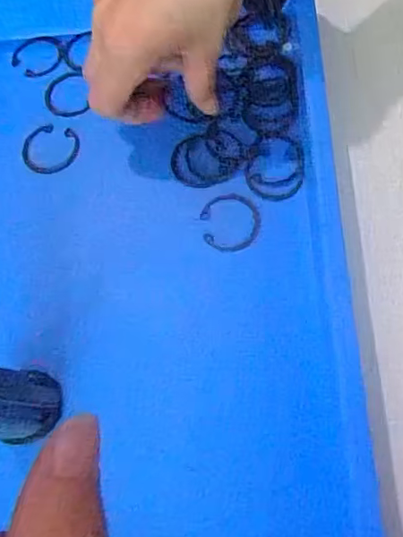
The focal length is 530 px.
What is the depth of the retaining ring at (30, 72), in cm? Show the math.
Endpoints: (11, 57), (62, 57)
Real size ≈ 3.6 cm
Size in the image = 62 - 11 = 51 px
Distance = focal length · real size / size in the image = 530 · 3.6 / 51 = 37.4 cm
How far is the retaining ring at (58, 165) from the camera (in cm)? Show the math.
Endpoints: (21, 149), (79, 149)
Real size ≈ 3.7 cm
Size in the image = 79 - 21 = 58 px
Distance = focal length · real size / size in the image = 530 · 3.7 / 58 = 33.8 cm
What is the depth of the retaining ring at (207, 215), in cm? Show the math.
Endpoints: (200, 218), (261, 218)
Real size ≈ 3.7 cm
Size in the image = 261 - 200 = 61 px
Distance = focal length · real size / size in the image = 530 · 3.7 / 61 = 32.1 cm
